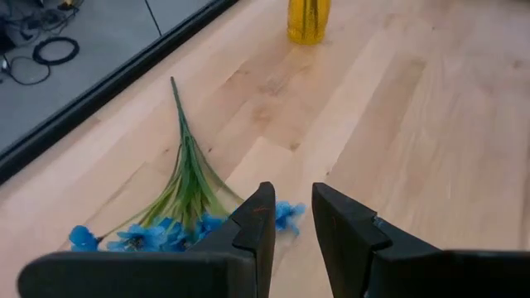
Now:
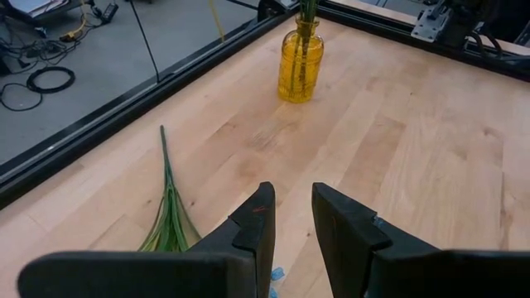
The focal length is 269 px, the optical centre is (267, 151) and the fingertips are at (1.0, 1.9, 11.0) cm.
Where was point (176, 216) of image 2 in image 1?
[196, 163]
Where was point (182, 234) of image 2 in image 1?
[203, 178]
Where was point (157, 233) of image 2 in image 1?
[178, 177]
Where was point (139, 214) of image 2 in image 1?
[159, 162]
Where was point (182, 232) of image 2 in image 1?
[203, 176]
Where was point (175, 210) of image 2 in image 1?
[193, 158]
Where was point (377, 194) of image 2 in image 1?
[397, 133]
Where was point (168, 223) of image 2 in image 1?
[188, 168]
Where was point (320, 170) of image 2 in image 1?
[337, 111]
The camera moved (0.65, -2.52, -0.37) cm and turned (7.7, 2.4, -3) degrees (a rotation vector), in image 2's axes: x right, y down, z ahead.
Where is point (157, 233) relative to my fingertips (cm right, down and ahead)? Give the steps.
Match in image 1: (178, 177)
Lens distortion: small
Corrected for the turn = (178, 177) rotated by (-7.7, -2.4, 3) degrees = (161, 210)
Disparity in y = 210 - 233 = -23 px
Pixels from centre = 210 - 151 = 59 px
Depth = (focal length * move down - pixels from centre * move ahead) / disparity = (269 * (-2.52) - 59 * (-0.37)) / (-23) = (-677.88 - (-21.83)) / (-23) = -656.05 / (-23) = 28.5 cm
Right of the camera = (x - centre x) * depth / focal length = (157 - 267) * 28.5 / 269 = -11.7 cm
Down from the camera = (y - centre y) * depth / focal length = (233 - 151) * 28.5 / 269 = 8.7 cm
From the fingertips = (right, down, depth) - fingertips = (-11.7, 8.7, 28.5) - (1.0, 1.9, 11.0) = (-12.7, 6.8, 17.5) cm
Between the fingers? no
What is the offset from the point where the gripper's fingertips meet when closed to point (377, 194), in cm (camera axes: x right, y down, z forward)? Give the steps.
Match in image 1: (397, 133)
Lens distortion: small, but there's too little parallax to triangulate reliably
Depth by eye ~ 34.0 cm
Right of the camera ~ 14.0 cm
Down from the camera ~ 5.6 cm
From the fingertips = (right, down, depth) - fingertips = (14.0, 5.6, 34.0) - (1.0, 1.9, 11.0) = (13.0, 3.7, 23.0) cm
Between the fingers? no
